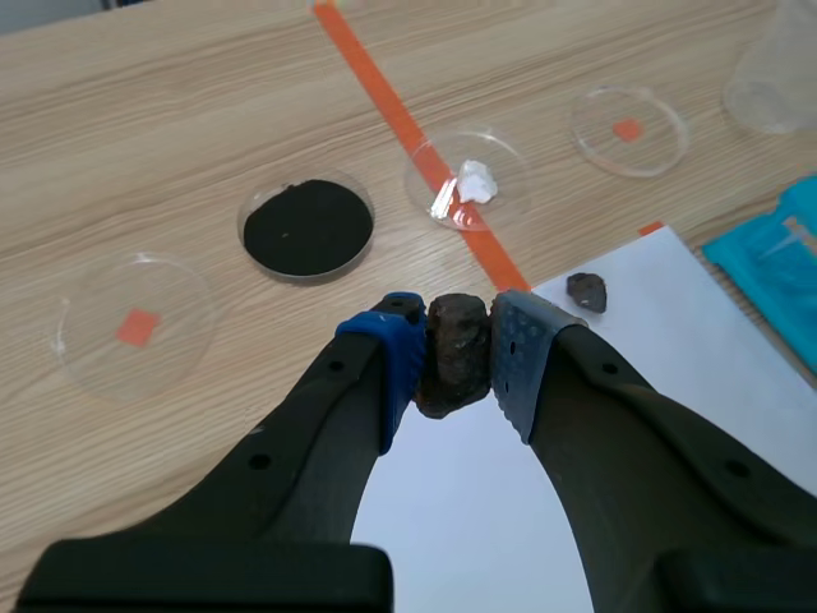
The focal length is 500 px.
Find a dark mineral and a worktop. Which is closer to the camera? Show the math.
Dark mineral: pixel (452, 365), depth ~ 13.2 cm
Worktop: pixel (152, 128), depth ~ 35.8 cm
Compare the depths: 13.2 < 35.8
Closer to the camera: dark mineral
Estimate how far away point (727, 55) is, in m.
0.433
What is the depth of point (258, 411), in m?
0.274
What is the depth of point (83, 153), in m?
0.345
